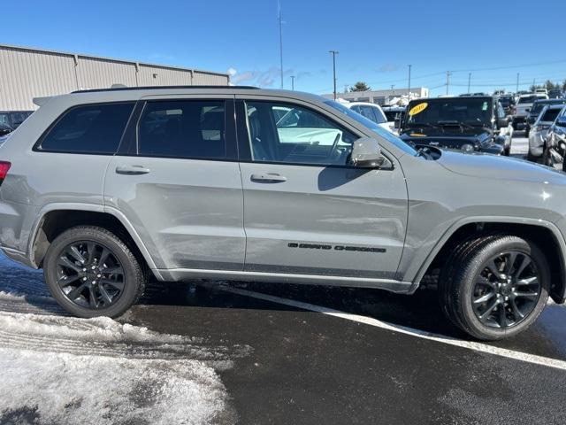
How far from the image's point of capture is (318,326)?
12.1 ft

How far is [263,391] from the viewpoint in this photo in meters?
2.83

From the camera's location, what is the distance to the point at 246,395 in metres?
2.79

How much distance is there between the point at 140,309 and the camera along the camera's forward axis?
4.05 m

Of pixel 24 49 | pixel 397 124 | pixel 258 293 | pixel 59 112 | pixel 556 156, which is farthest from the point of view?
pixel 24 49

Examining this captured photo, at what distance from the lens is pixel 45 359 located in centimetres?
319

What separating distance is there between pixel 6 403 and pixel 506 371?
3282 millimetres

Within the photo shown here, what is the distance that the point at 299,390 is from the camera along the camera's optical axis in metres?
2.82

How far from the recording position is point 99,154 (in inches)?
139

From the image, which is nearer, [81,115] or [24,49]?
[81,115]

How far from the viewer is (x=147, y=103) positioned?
3.60m

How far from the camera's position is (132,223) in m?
3.48

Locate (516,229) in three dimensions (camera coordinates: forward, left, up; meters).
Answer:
(3.25, -1.74, -0.13)

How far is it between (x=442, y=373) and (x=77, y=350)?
8.78 ft

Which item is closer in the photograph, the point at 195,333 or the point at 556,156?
the point at 195,333

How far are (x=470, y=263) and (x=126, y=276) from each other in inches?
108

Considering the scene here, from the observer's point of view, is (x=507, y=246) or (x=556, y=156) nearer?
(x=507, y=246)

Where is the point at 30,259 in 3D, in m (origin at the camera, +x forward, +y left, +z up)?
(3.71, 2.14, -0.40)

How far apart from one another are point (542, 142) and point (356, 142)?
834 centimetres

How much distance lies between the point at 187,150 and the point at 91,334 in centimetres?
168

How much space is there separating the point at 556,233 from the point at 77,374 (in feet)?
11.4

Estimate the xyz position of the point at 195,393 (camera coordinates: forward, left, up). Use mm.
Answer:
(2799, 563, -1158)

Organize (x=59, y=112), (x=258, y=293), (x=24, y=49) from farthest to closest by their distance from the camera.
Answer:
(x=24, y=49) → (x=258, y=293) → (x=59, y=112)
